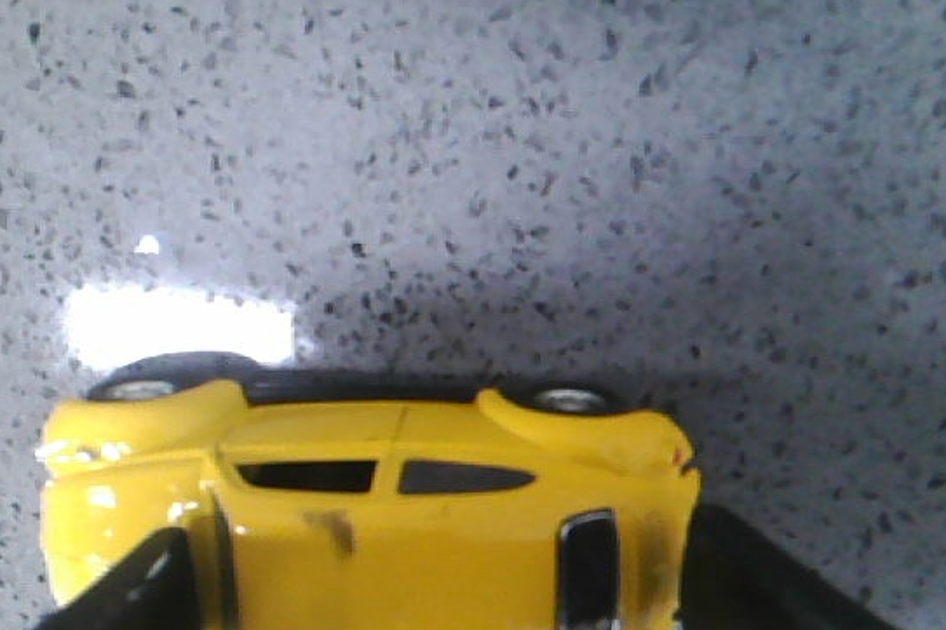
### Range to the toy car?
11.1 centimeters

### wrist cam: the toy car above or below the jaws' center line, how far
up: 0.7 centimeters

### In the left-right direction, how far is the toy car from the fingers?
left: 0.4 centimeters

